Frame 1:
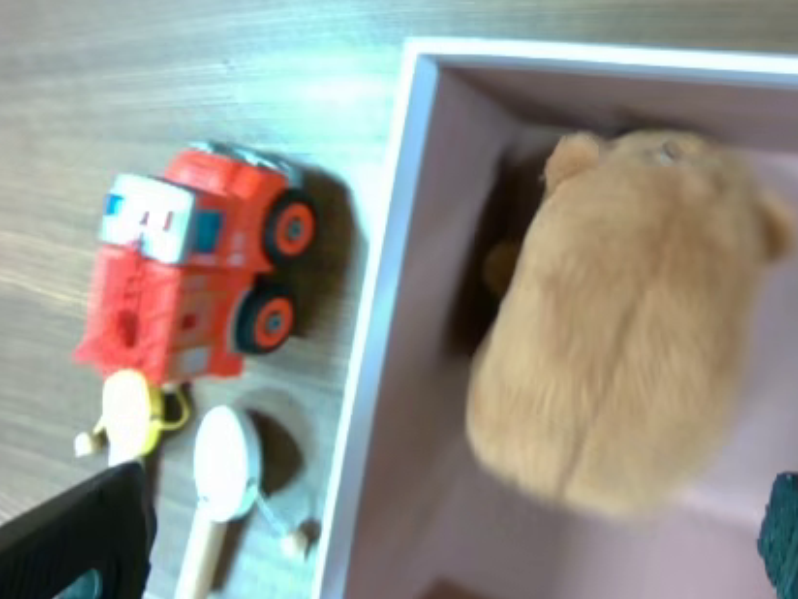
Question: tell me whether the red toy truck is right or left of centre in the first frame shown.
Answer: left

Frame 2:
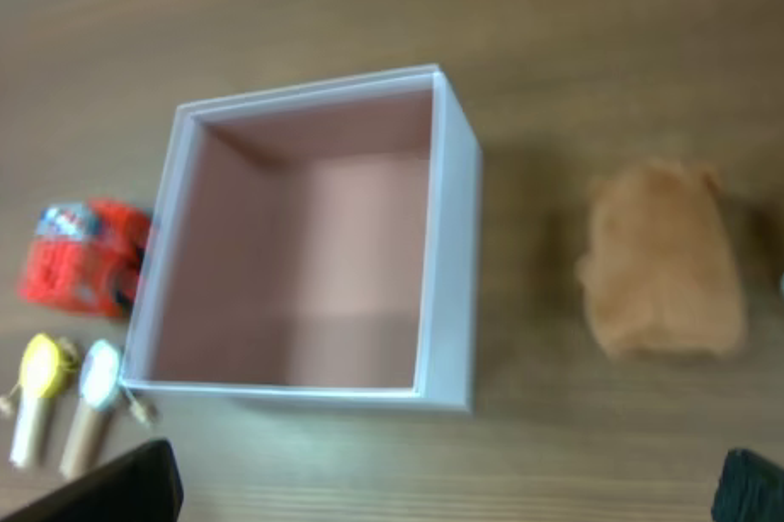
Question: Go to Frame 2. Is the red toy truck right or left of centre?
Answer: left

